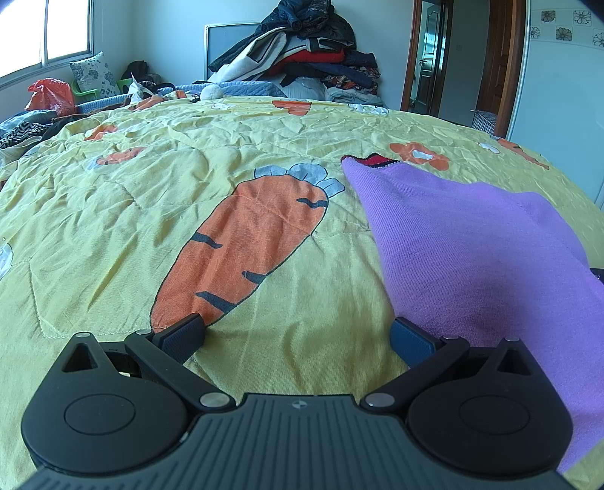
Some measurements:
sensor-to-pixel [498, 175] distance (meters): 0.353
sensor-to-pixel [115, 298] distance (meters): 0.150
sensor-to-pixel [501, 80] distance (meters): 1.563
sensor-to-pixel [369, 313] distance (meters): 0.155
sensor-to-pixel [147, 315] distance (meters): 0.144
